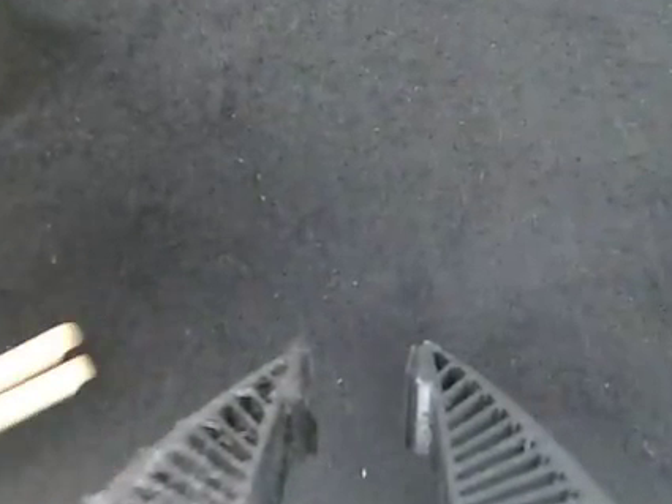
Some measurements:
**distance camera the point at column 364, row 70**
It's about 19.1 centimetres away.

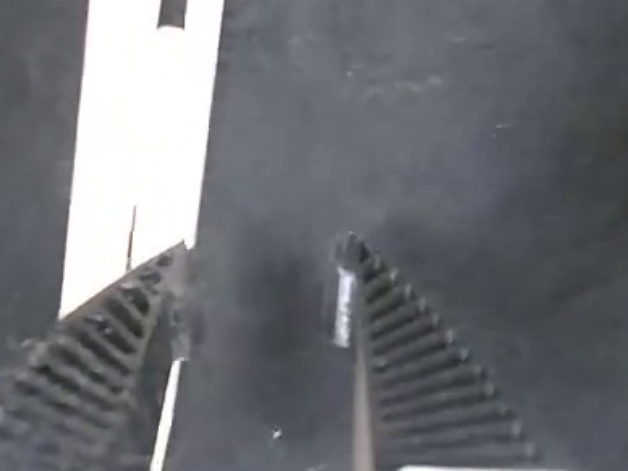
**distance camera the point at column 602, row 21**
It's about 13.4 centimetres away.

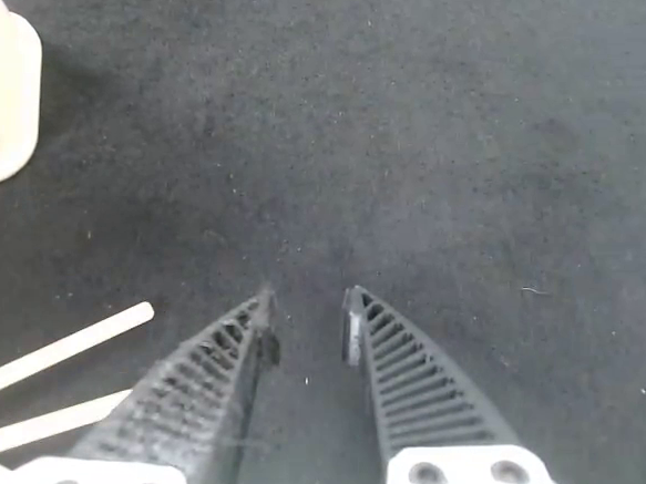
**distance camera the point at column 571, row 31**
It's about 20.7 centimetres away.

